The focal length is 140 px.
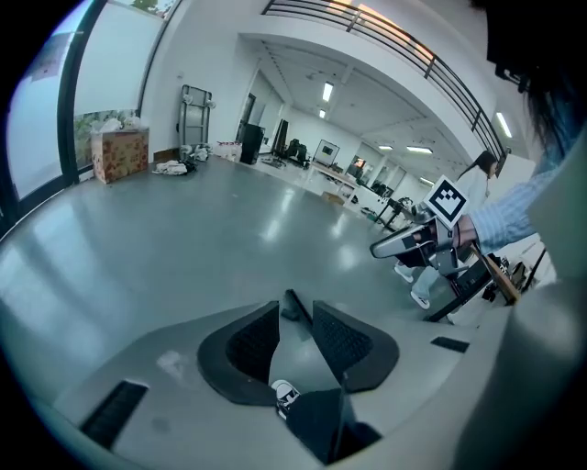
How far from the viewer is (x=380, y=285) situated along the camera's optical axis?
1023mm

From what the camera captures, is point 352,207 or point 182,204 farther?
point 352,207

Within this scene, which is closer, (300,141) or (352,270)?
(352,270)

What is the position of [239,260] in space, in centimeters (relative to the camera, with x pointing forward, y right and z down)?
(75.5, -31.8, 14.2)

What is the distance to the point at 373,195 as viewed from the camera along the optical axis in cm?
469.1

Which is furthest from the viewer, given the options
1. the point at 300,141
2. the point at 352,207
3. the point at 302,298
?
the point at 300,141

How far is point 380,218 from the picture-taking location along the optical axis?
2866 millimetres

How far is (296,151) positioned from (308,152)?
76.4 centimetres

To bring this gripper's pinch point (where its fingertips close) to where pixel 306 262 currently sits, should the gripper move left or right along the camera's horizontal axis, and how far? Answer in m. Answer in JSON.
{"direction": "right", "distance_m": 0.071}

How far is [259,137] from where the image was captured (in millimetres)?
3079

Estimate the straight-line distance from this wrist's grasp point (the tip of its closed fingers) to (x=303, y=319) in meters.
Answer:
0.618

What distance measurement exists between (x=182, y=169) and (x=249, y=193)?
34.05 inches

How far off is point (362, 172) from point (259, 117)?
579.0 cm

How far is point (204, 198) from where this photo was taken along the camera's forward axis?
1086mm

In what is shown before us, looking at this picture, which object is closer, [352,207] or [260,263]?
[260,263]

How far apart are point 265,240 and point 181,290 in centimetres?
59.6

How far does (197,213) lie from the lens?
0.912m

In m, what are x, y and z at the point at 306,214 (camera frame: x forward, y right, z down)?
(1.568, 0.131, -0.243)

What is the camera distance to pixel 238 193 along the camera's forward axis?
1.374 meters

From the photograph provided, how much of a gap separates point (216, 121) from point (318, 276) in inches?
125.09

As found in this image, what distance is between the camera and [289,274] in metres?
0.814

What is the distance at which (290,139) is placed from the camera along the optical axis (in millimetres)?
6077

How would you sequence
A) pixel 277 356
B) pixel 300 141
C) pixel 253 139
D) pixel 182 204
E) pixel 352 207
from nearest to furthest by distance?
pixel 277 356 → pixel 182 204 → pixel 253 139 → pixel 352 207 → pixel 300 141

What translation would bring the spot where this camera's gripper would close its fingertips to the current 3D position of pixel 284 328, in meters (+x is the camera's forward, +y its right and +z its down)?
(0.446, -0.056, 0.365)

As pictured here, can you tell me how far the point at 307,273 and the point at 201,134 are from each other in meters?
2.675

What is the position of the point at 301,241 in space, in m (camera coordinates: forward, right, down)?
(1.115, 0.048, 0.052)

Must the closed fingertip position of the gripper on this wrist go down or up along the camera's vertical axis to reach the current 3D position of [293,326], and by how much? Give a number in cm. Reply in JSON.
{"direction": "down", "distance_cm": 36.8}
